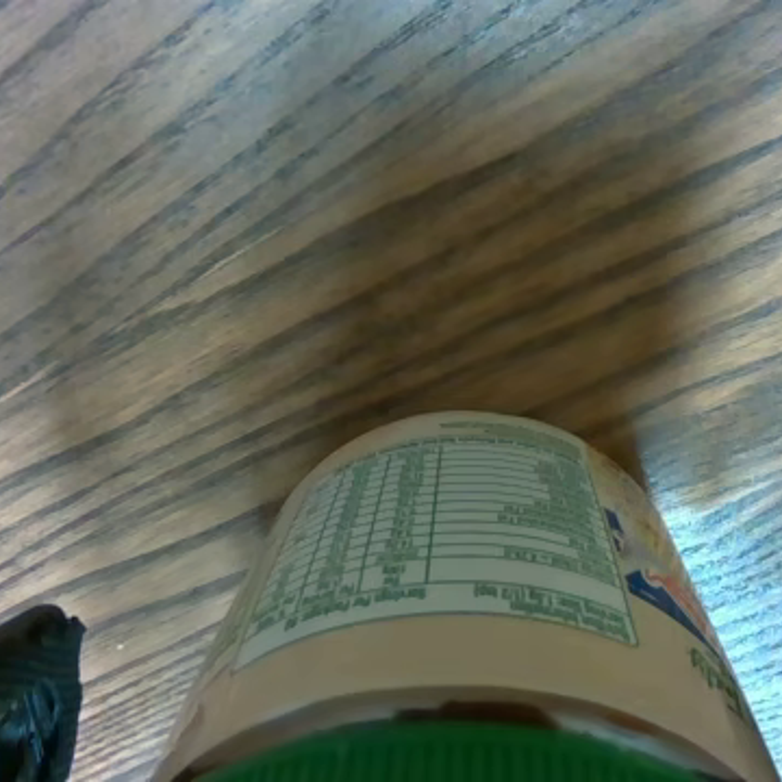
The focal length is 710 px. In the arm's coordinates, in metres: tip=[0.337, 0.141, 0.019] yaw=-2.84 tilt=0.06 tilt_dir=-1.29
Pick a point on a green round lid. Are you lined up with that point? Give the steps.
Green round lid: pixel (379, 750)
Where the gripper would land: (452, 538)
Error right in the image ≈ -0.006 m
Error up in the image ≈ 0.019 m (measured in the arm's xy plane; from this camera angle, the point appears below the landing spot)
Image right, in the arm's axes = (cos(yaw), sin(yaw)) = (cos(-2.84), sin(-2.84)) = (-0.955, -0.297)
Image up, in the arm's axes = (-sin(yaw), cos(yaw)) = (0.297, -0.955)
Move = error right × image right + error up × image up = -0.006 × (-0.955, -0.297) + 0.019 × (0.297, -0.955) = (0.011, -0.016) m
Goal = tip + move = (0.337, 0.141) + (0.011, -0.016) = (0.348, 0.125) m
Distance to move = √(0.011² + (-0.016)²) = 0.019 m
Lined up (within 0.02 m)? 0.019 < 0.02, so yes
